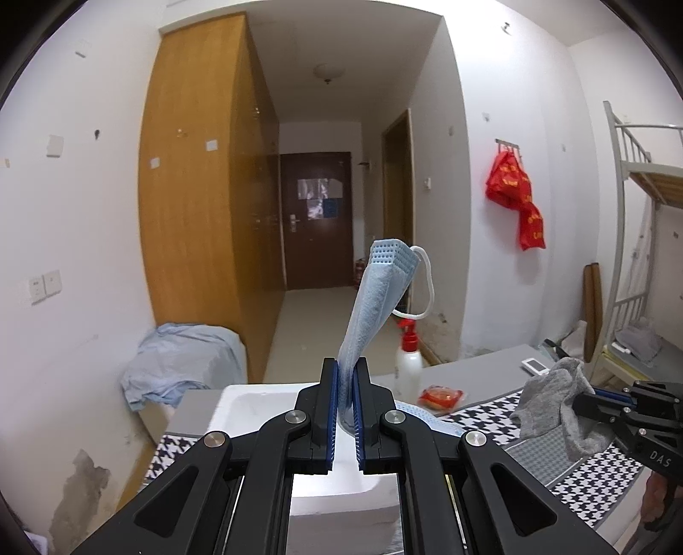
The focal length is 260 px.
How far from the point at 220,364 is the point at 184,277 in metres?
0.534

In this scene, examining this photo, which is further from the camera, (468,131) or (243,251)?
(243,251)

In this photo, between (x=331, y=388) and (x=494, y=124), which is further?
(x=494, y=124)

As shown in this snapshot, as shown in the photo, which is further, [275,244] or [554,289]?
[275,244]

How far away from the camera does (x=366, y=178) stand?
11.024 feet

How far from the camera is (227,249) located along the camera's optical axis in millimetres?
1255

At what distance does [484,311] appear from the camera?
1448mm

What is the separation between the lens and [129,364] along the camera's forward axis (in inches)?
37.67

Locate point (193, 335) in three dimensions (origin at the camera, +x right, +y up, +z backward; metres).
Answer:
(-0.804, -0.207, -1.232)

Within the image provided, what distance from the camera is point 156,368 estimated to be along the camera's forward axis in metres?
0.968

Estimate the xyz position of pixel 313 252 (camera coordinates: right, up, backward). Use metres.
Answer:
(-0.441, 0.652, -3.812)

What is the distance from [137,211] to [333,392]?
63.27 inches

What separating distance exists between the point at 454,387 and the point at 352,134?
3878mm

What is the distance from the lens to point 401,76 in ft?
5.662

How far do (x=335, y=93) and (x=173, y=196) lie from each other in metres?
2.310

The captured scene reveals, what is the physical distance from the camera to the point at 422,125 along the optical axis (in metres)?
1.614

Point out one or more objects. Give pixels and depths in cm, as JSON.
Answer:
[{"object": "blue face mask", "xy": [376, 308], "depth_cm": 11.6}, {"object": "white foam box", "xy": [255, 406], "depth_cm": 28.9}, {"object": "bench", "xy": [491, 372], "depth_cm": 54.5}]

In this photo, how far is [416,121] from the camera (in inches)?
66.40
